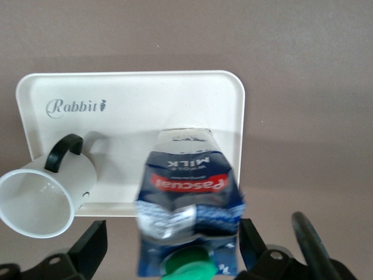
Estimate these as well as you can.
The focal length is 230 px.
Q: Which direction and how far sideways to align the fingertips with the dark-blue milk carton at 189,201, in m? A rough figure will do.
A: 0.01 meters right
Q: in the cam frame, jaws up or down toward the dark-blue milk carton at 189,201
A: up
